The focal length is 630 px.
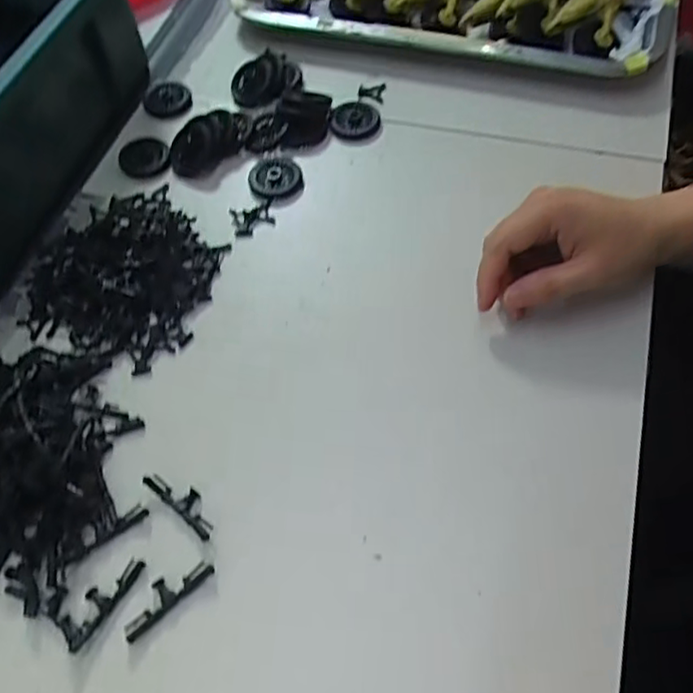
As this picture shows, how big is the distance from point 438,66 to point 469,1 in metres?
0.07

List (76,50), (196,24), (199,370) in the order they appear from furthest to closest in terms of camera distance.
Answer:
1. (196,24)
2. (76,50)
3. (199,370)

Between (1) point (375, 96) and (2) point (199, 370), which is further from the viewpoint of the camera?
(1) point (375, 96)

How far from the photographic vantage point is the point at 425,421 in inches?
13.97

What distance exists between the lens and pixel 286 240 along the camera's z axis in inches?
17.06

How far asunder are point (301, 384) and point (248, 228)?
12.7 cm

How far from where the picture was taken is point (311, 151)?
18.28 inches

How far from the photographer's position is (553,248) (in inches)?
13.96

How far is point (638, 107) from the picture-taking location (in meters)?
0.46

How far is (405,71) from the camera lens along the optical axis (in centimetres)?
50.2

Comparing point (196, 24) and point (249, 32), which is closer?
point (249, 32)

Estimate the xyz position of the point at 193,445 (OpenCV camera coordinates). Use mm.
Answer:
(-84, 54, 349)

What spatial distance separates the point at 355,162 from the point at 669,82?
23.2 centimetres

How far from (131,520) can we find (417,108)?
0.35 meters

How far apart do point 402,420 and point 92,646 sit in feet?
0.62

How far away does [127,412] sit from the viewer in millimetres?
367

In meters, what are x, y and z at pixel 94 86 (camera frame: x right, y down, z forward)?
(-0.191, -0.197, 0.481)

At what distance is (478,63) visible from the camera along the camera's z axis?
487 millimetres

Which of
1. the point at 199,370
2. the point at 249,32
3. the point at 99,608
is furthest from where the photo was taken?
the point at 249,32

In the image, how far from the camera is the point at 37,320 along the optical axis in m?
0.40

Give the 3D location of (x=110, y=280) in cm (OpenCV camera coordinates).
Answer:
(-14.5, -4.1, 38.8)

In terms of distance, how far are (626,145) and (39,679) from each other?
0.48m

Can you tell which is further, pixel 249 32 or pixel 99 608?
pixel 249 32
